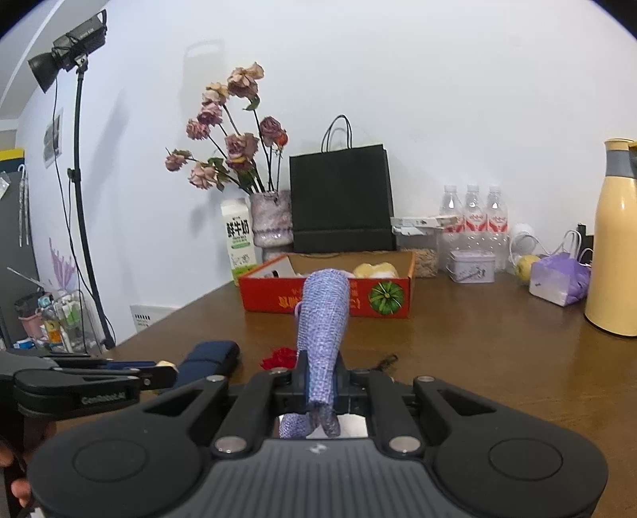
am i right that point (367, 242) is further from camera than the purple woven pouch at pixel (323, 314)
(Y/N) Y
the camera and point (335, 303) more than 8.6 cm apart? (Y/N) Y
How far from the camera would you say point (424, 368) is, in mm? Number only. 340
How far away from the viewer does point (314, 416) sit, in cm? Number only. 10.8
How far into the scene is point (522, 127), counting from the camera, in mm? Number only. 570
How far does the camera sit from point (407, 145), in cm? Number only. 70.0
